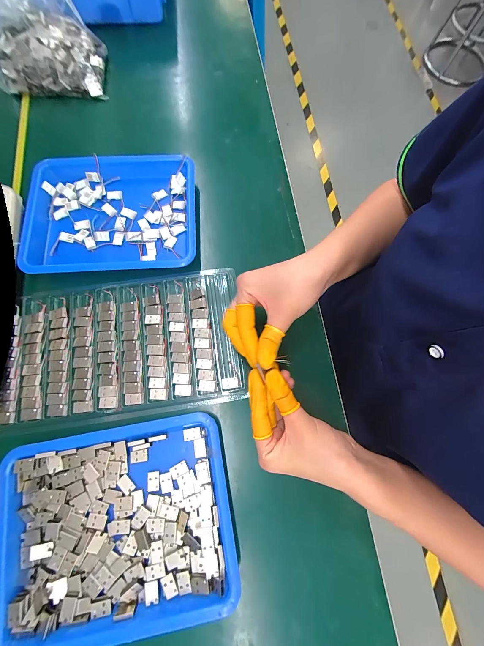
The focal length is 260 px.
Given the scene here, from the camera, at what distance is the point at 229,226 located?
375 millimetres

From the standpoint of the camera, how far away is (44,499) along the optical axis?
0.261m

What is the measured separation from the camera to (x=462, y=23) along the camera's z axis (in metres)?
1.478

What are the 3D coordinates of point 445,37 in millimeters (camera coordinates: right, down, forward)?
(1190, -1666, 1537)

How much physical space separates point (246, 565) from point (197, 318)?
0.865 ft

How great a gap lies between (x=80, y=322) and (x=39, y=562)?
23.8 cm

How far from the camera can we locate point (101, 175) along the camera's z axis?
37.5cm

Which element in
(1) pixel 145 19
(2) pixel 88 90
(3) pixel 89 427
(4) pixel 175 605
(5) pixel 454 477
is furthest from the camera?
(1) pixel 145 19

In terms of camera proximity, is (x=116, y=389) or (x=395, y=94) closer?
(x=116, y=389)

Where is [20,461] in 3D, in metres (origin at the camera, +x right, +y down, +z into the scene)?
(-0.219, 0.137, 0.260)

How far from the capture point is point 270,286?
0.239 metres

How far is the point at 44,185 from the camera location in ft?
1.173

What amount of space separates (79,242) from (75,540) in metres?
0.339

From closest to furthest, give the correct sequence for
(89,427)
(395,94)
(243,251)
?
1. (89,427)
2. (243,251)
3. (395,94)

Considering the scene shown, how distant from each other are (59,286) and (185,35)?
0.490 metres

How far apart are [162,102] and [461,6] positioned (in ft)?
6.862

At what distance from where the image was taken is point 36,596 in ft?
0.787

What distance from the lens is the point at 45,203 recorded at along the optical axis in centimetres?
36.2

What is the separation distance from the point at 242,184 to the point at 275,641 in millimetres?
529

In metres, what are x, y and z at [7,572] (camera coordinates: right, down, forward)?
(-0.216, 0.230, 0.243)

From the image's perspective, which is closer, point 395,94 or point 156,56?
point 156,56

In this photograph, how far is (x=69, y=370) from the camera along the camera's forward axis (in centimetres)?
30.3

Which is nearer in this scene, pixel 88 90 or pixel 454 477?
pixel 454 477
